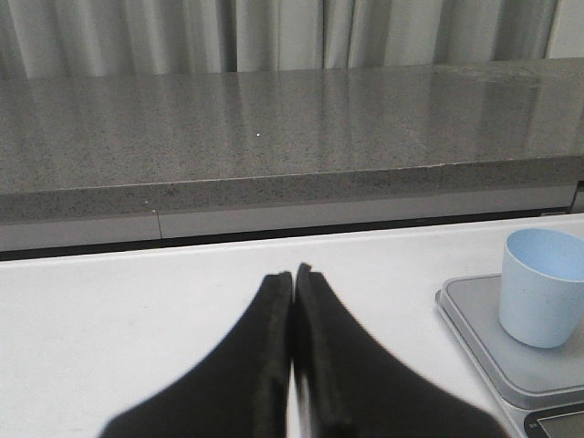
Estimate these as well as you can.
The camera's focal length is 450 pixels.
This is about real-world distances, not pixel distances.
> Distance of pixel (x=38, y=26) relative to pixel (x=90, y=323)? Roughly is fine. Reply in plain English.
It's about 0.81 m.
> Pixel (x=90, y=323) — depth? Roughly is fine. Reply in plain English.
I'd say 0.47 m.
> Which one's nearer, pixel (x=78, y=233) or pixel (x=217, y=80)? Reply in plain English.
Pixel (x=78, y=233) is nearer the lens.
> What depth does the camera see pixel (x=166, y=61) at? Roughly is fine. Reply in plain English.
About 1.07 m from the camera.
